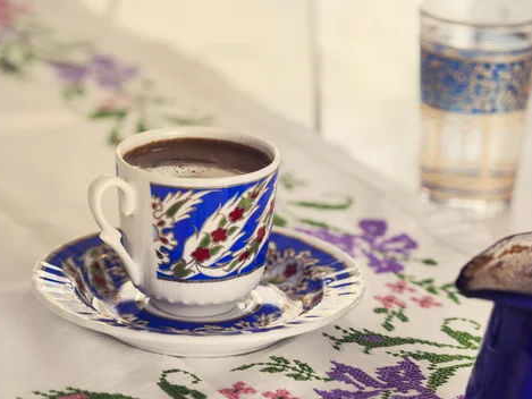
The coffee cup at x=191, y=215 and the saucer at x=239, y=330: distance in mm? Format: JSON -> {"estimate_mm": 43}
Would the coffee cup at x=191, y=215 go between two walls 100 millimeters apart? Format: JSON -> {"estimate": true}
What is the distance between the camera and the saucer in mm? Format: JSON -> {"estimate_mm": 521}
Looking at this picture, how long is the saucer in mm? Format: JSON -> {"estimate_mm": 116}
